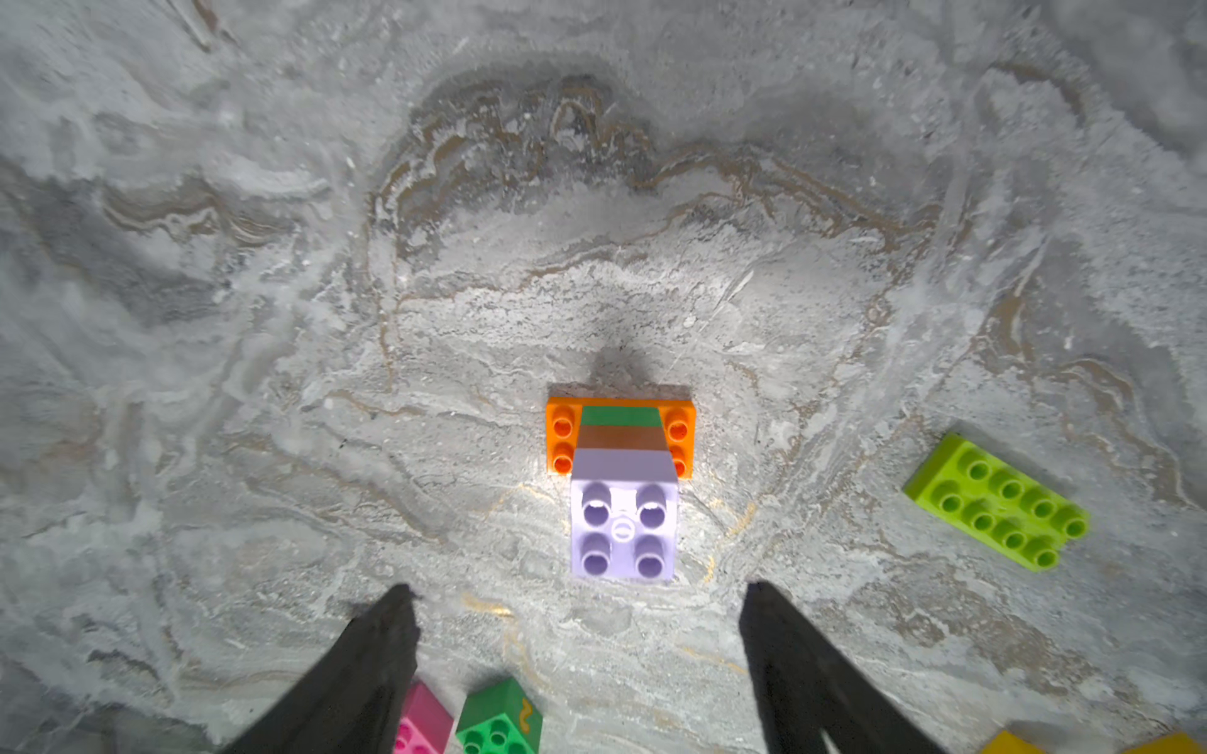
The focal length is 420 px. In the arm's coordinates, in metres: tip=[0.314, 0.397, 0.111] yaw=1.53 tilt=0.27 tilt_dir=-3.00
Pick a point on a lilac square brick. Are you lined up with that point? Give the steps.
Lilac square brick: pixel (623, 523)
Where the gripper would land: (592, 536)
Gap right in the picture ≈ 0.009 m
Gap up in the picture ≈ 0.003 m
Picture right, in the arm's axes = (cos(yaw), sin(yaw)) = (cos(1.53), sin(1.53)) = (0.041, 0.999)
Picture up, in the arm's axes = (-sin(yaw), cos(yaw)) = (-0.999, 0.041)
Move = gap right * picture right + gap up * picture up = 0.009 * (0.041, 0.999) + 0.003 * (-0.999, 0.041) = (-0.003, 0.009) m
Target = tip + move = (0.314, 0.397) + (-0.003, 0.009) = (0.311, 0.406) m
Distance to move = sqrt((-0.003)^2 + 0.009^2) = 0.009 m
Lined up (within 0.02 m)? 0.009 < 0.02, so yes
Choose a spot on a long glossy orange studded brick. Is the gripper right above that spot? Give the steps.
Long glossy orange studded brick: pixel (561, 430)
Where the gripper would land: (592, 536)
Gap right in the picture ≈ -0.015 m
Gap up in the picture ≈ 0.009 m
Picture right, in the arm's axes = (cos(yaw), sin(yaw)) = (cos(1.53), sin(1.53)) = (0.041, 0.999)
Picture up, in the arm's axes = (-sin(yaw), cos(yaw)) = (-0.999, 0.041)
Move = gap right * picture right + gap up * picture up = -0.015 * (0.041, 0.999) + 0.009 * (-0.999, 0.041) = (-0.010, -0.015) m
Target = tip + move = (0.314, 0.397) + (-0.010, -0.015) = (0.304, 0.382) m
Distance to move = sqrt((-0.010)^2 + (-0.015)^2) = 0.018 m
Lined up (within 0.02 m)? 0.018 < 0.02, so yes
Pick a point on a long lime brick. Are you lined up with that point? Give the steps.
Long lime brick: pixel (996, 504)
Where the gripper would land: (592, 536)
Gap right in the picture ≈ 0.169 m
Gap up in the picture ≈ -0.019 m, ignoring height (the point only appears above the landing spot because of the viewpoint)
Picture right, in the arm's axes = (cos(yaw), sin(yaw)) = (cos(1.53), sin(1.53)) = (0.041, 0.999)
Picture up, in the arm's axes = (-sin(yaw), cos(yaw)) = (-0.999, 0.041)
Move = gap right * picture right + gap up * picture up = 0.169 * (0.041, 0.999) + (-0.019) * (-0.999, 0.041) = (0.026, 0.168) m
Target = tip + move = (0.314, 0.397) + (0.026, 0.168) = (0.340, 0.565) m
Distance to move = sqrt(0.026^2 + 0.168^2) = 0.170 m
Lined up (within 0.02 m)? 0.170 >= 0.02, so no
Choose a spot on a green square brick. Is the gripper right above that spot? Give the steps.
Green square brick: pixel (620, 416)
Where the gripper would land: (592, 536)
Gap right in the picture ≈ 0.009 m
Gap up in the picture ≈ 0.018 m
Picture right, in the arm's axes = (cos(yaw), sin(yaw)) = (cos(1.53), sin(1.53)) = (0.041, 0.999)
Picture up, in the arm's axes = (-sin(yaw), cos(yaw)) = (-0.999, 0.041)
Move = gap right * picture right + gap up * picture up = 0.009 * (0.041, 0.999) + 0.018 * (-0.999, 0.041) = (-0.018, 0.010) m
Target = tip + move = (0.314, 0.397) + (-0.018, 0.010) = (0.296, 0.407) m
Distance to move = sqrt((-0.018)^2 + 0.010^2) = 0.021 m
Lined up (within 0.02 m)? 0.021 >= 0.02, so no
